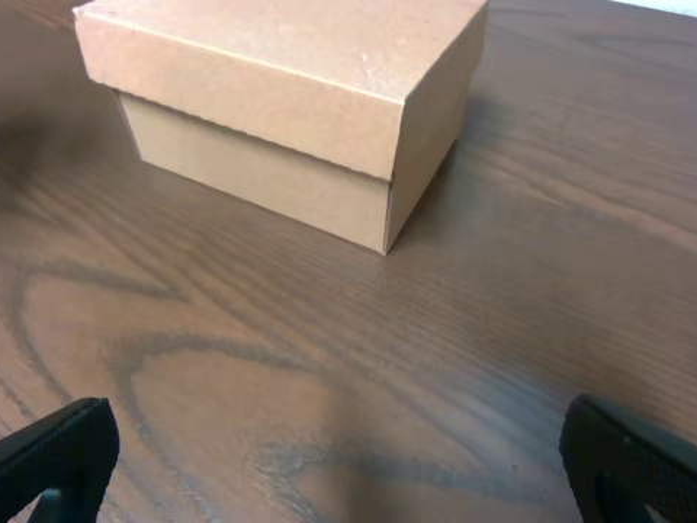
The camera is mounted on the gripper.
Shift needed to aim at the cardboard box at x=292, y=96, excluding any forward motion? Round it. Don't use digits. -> Left by one inch, up by two inches.
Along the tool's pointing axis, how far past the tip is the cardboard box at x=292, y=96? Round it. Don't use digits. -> Six inches.
